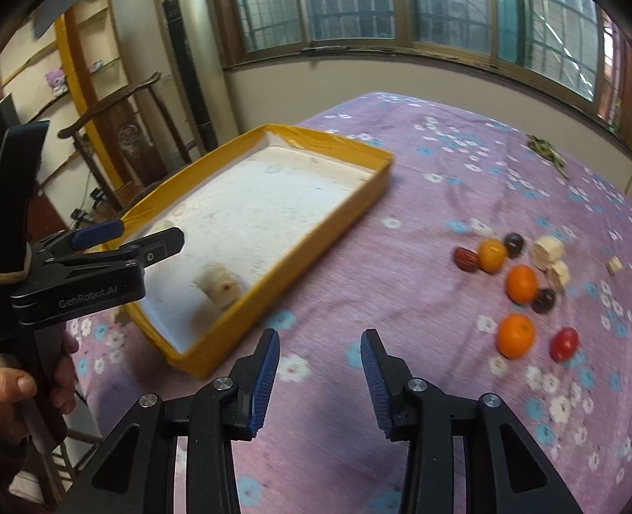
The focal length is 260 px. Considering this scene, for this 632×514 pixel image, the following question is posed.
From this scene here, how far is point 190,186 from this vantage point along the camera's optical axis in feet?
1.072

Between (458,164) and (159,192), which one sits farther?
(458,164)

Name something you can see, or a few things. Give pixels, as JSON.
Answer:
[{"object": "green sprig", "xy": [545, 151]}, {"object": "red fruit", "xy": [564, 345]}]

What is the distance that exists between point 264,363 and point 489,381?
6.48 inches

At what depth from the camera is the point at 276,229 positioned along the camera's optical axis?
27.1cm

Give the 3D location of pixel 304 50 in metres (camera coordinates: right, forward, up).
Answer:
(-0.067, 1.142, 1.213)

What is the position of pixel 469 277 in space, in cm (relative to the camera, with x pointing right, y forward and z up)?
(14.1, 20.5, -1.7)

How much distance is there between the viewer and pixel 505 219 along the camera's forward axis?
24.5 cm

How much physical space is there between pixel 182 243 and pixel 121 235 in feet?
0.326

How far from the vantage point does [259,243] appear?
0.852 feet

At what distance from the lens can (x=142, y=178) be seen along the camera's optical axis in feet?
2.532

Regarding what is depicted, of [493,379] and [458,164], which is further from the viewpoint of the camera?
[458,164]

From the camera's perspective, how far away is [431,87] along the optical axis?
978 mm

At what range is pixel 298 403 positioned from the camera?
15.5 cm

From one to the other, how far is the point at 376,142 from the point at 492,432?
430 mm

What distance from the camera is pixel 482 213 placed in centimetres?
25.4

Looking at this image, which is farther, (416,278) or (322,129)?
(322,129)

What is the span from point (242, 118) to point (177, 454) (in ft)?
7.255
